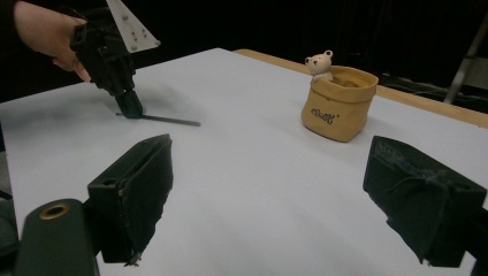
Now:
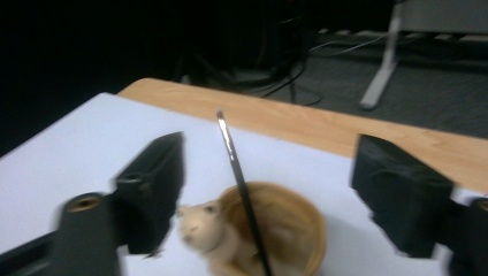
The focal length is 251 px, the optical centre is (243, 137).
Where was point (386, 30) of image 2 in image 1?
[448, 85]
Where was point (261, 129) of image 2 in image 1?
hidden
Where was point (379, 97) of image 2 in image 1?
hidden
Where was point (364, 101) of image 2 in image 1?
hidden
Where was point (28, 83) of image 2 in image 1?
hidden
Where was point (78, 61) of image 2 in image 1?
[184, 38]
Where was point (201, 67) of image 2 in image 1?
hidden
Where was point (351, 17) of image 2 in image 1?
[417, 68]
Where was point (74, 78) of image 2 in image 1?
[176, 50]
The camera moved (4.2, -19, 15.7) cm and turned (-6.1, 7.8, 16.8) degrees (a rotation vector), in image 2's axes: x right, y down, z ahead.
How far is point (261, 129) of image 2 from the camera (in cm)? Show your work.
Same point in image 1: hidden, so can't triangulate
Estimated depth ≈ 36.8 cm
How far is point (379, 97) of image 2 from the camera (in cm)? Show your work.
Same point in image 1: hidden, so can't triangulate
Estimated depth ≈ 128.7 cm
